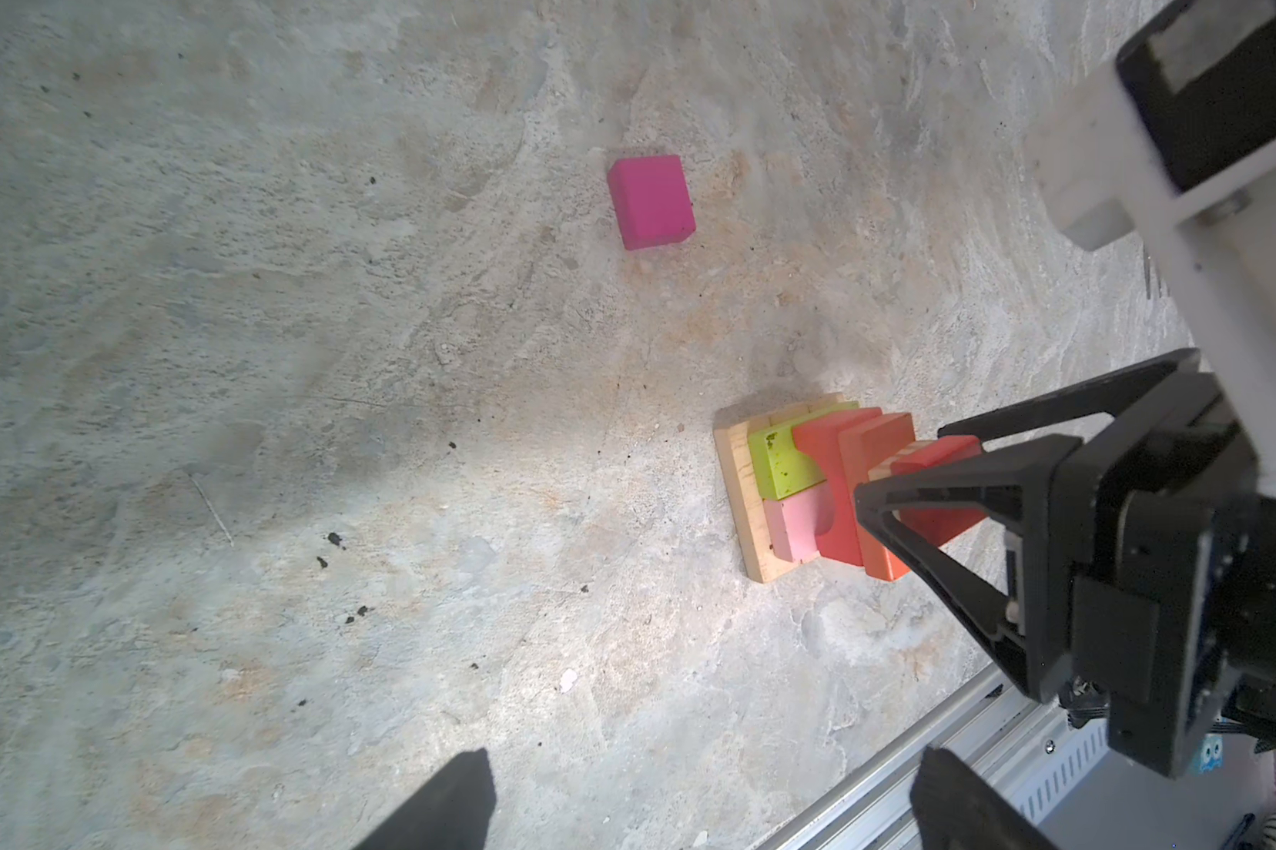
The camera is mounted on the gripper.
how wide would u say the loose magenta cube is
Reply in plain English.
33mm
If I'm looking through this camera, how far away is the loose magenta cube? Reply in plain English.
Approximately 219mm.
